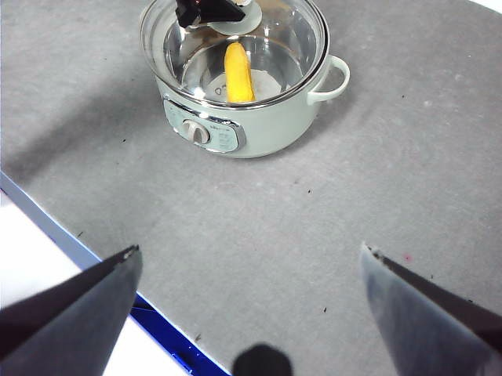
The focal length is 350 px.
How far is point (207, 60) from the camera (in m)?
0.566
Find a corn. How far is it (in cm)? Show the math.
Pixel: (239, 72)
Edges: (225, 73), (250, 71)
Size in pixels = √((250 - 225)² + (73 - 71)²) = 25 px
Actual size ≈ 3.7 cm
Distance = focal length · actual size / size in pixels = 350 · 3.7 / 25 = 51.8 cm
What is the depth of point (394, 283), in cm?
10.9
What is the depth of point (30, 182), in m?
0.530
